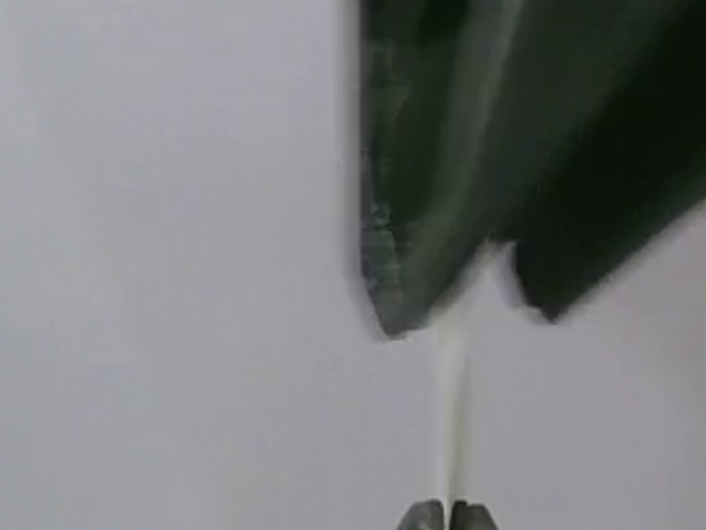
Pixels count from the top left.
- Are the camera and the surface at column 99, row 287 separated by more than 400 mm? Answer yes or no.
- Yes.
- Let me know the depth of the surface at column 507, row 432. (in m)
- I'd say 0.69 m.
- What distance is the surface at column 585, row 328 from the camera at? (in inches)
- 27 in from the camera.
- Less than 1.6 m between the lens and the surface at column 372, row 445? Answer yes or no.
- Yes.
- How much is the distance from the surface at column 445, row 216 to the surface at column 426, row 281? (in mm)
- Best guess: 10 mm.
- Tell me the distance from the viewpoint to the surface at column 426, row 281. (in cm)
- It's roughly 13 cm from the lens.
